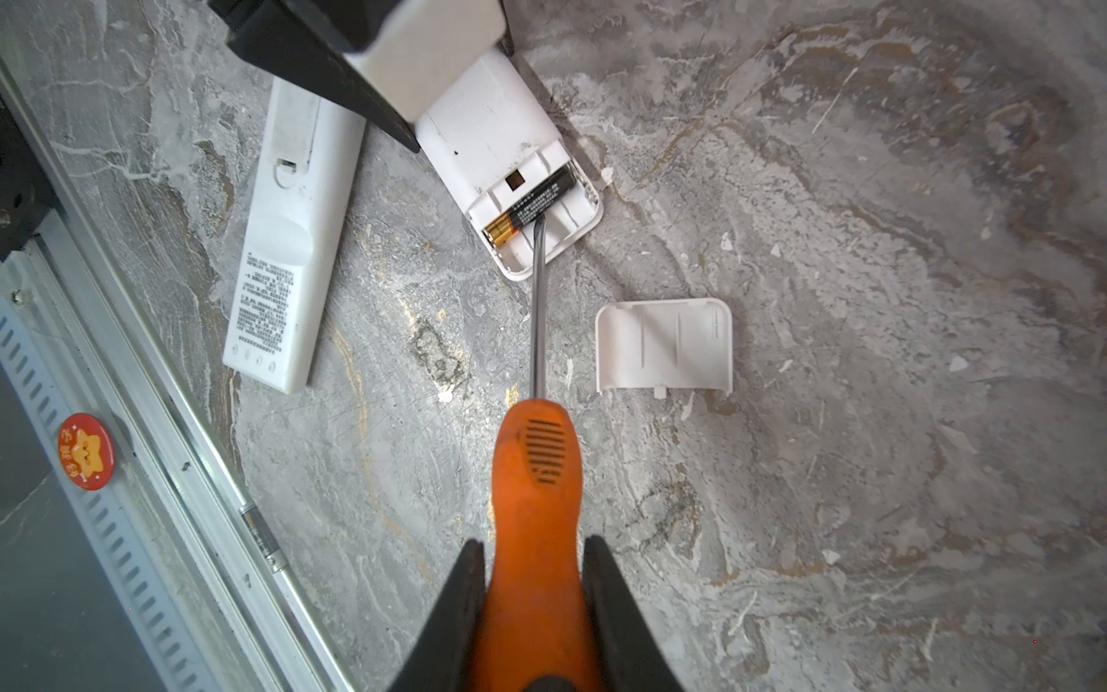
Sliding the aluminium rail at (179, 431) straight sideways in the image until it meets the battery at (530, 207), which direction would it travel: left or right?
Right
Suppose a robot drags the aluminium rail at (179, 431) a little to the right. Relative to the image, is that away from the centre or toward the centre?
Toward the centre
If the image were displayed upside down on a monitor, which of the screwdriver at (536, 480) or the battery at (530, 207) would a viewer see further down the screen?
The battery
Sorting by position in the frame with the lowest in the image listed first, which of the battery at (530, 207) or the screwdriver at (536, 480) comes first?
The screwdriver
